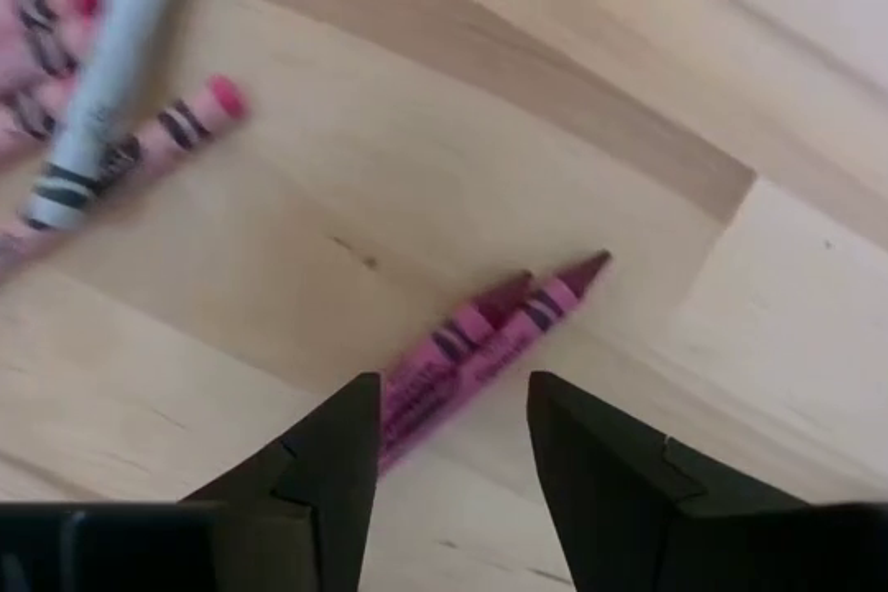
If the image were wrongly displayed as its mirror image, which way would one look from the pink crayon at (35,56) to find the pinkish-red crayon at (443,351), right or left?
left

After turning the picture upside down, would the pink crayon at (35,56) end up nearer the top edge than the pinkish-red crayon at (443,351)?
no

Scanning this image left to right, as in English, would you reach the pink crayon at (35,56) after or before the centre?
before

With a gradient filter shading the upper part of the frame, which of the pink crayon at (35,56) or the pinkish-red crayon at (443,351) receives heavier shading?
the pink crayon

